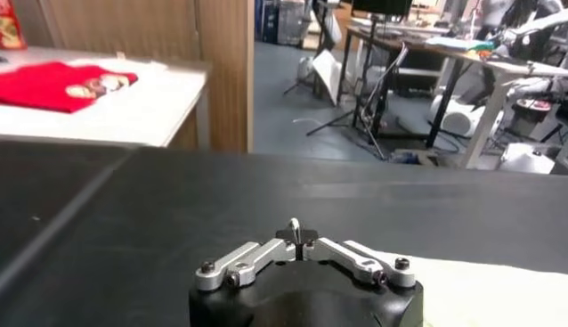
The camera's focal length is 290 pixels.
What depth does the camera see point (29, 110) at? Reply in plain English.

The estimated depth of point (29, 110) from the camera is 19.9 inches.

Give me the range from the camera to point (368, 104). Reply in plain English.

Relative to the camera, point (368, 104) sits at a depth of 88.0 inches.

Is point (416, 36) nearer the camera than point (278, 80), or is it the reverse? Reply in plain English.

Measured from the camera, the closer of point (416, 36) and point (278, 80) is point (416, 36).

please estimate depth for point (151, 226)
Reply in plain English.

Point (151, 226) lies at roughly 11.7 inches from the camera.

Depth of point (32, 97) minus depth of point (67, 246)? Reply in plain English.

How much farther point (32, 97) is than point (67, 246) from the camera: 9.9 inches.

